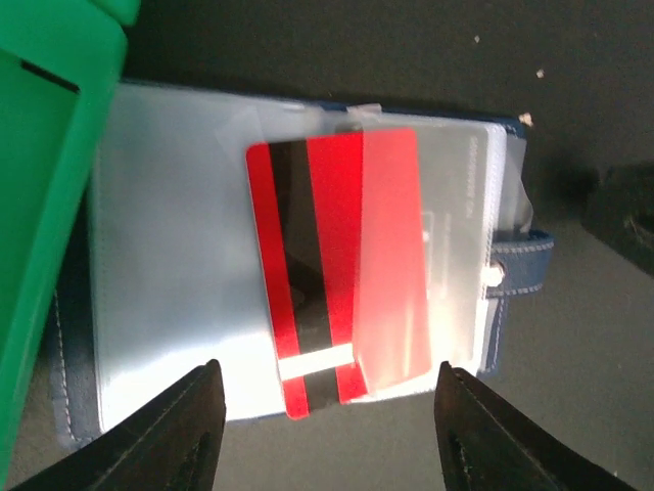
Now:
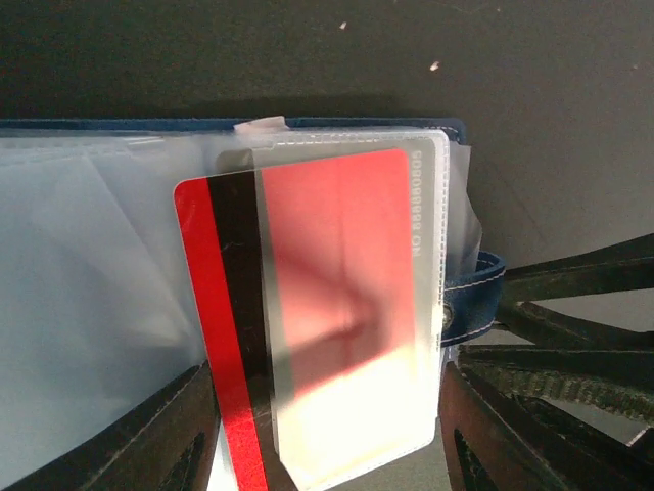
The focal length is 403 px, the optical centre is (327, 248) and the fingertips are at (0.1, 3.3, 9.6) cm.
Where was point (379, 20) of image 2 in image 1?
[502, 37]
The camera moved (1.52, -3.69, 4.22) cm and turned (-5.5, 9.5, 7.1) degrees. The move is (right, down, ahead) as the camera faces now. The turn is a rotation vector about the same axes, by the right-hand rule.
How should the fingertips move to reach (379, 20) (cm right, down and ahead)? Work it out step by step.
In image 1: (502, 37)
Lens distortion: small, but the point shifts too little to triangulate reliably
Depth ≈ 10.3 cm
Right of the camera = (x − centre x) × depth ÷ focal length = (379 − 327) × 10.3 ÷ 403 = 1.3 cm
Down from the camera = (y − centre y) × depth ÷ focal length = (20 − 248) × 10.3 ÷ 403 = -5.8 cm
Offset = (right, down, depth) − fingertips = (1.3, -5.8, 10.3) − (0.1, 3.3, 9.6) = (1.2, -9.1, 0.7) cm
If I closed now, would that point be between the fingertips? no
